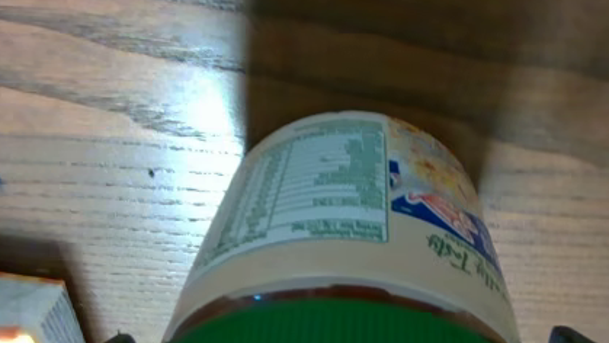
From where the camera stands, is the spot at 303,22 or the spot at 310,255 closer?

The spot at 310,255 is closest.

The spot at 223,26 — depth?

The camera is 4.3 inches from the spot at 223,26.

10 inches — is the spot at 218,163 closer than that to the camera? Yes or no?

Yes.

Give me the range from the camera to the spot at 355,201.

The depth is 3.2 inches.

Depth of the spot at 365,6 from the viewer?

4.1 inches, roughly.

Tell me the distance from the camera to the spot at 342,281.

2.6 inches or so.

